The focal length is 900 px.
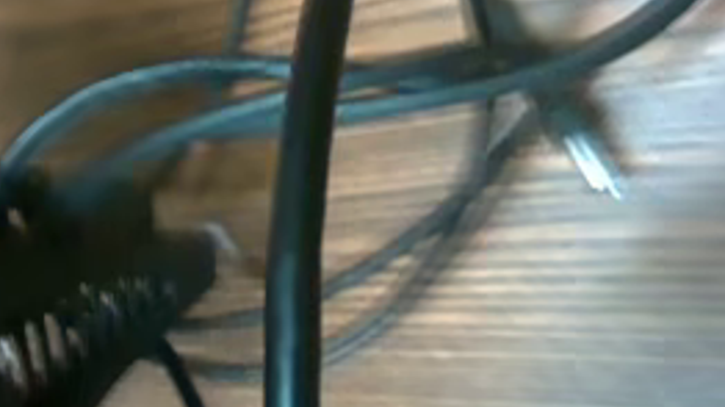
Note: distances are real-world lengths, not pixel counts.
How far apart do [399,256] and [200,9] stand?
3.41 inches

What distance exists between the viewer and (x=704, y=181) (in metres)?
0.202

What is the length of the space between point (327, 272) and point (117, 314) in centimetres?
6.5

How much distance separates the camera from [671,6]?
19.9cm

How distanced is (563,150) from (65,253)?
0.376 ft

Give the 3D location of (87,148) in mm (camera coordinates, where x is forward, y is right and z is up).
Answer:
(275, -85, 17)

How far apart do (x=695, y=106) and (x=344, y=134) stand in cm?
8.5

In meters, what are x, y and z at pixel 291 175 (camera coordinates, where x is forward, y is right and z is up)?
(0.091, -0.007, 0.003)

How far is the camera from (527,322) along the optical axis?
0.224 metres

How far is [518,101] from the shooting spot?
0.216m

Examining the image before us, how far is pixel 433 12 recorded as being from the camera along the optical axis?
22.2cm

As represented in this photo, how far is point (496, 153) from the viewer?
0.221m

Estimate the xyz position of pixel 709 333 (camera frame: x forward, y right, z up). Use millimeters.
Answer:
(206, 78, -30)

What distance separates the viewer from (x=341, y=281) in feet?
0.801

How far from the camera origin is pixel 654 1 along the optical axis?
20.0 centimetres

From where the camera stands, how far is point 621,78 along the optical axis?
0.206 meters

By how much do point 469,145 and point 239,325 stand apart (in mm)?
88
